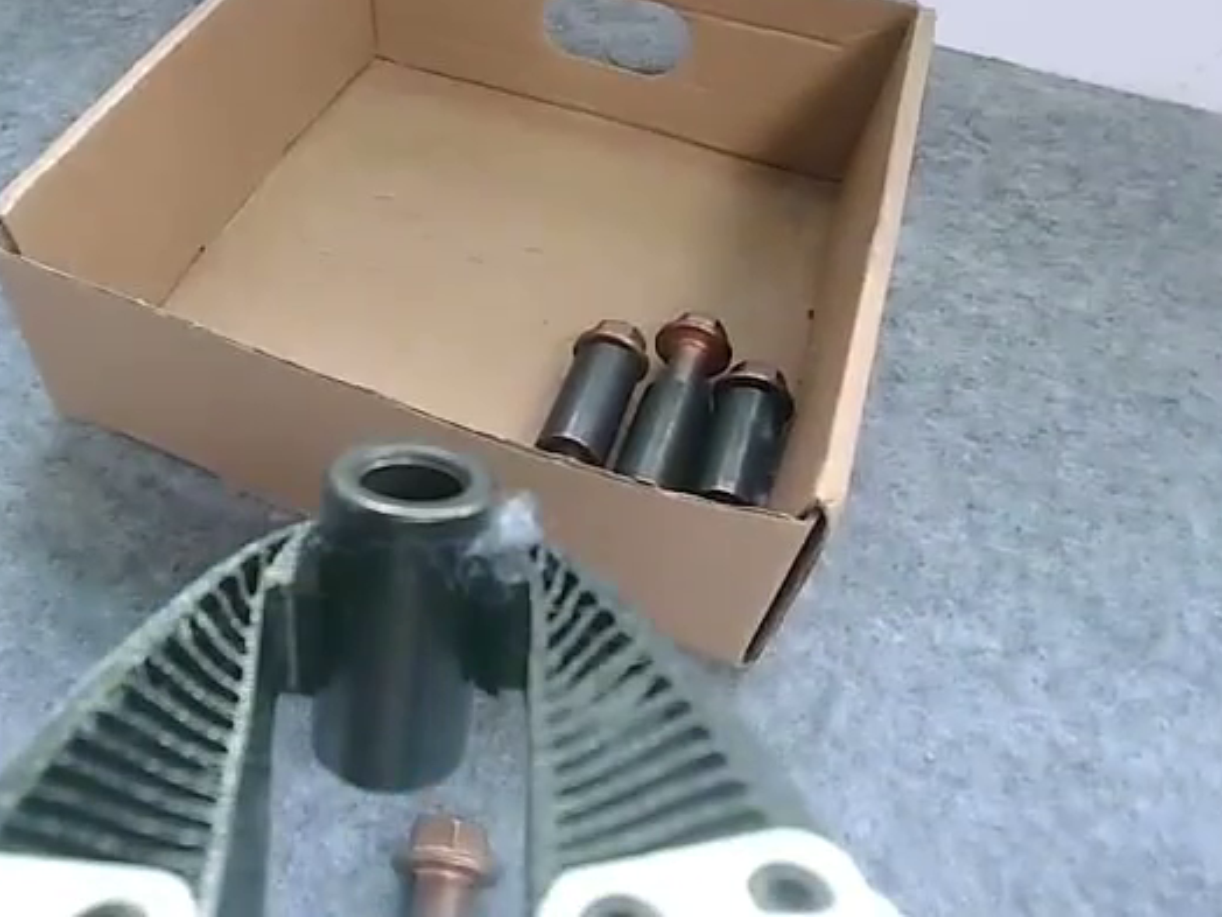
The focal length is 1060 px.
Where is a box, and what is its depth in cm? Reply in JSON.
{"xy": [343, 222], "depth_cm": 33.3}
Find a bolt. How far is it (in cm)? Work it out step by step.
Position in the image: (446, 864)
Edges: (397, 865), (493, 865)
Apparent span = 493 - 397 = 96 px
Physical span ~ 1.8 cm
Distance = focal length * physical span / apparent span = 1060 * 1.8 / 96 = 19.9 cm
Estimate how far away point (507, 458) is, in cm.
20.7
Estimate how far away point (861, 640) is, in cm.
24.4
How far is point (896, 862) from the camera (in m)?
0.21
